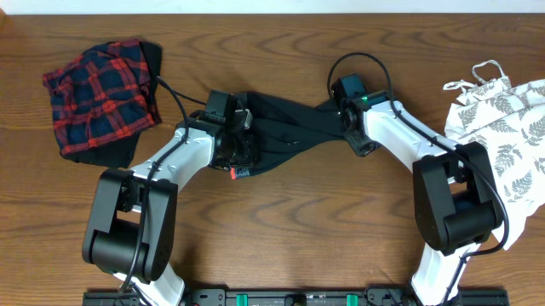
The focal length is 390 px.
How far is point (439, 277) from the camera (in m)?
0.591
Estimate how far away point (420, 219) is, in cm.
53.5
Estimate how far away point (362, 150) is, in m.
0.851
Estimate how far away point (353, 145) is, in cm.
86.0
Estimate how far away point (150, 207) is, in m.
0.463
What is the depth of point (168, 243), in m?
0.498
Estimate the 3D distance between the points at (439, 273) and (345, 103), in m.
0.352
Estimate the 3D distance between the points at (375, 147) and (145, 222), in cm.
54.4
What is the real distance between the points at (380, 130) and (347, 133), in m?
0.238
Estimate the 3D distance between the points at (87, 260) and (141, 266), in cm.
7.4
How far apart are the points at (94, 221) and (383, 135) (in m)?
0.438
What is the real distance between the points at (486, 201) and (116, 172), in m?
0.471
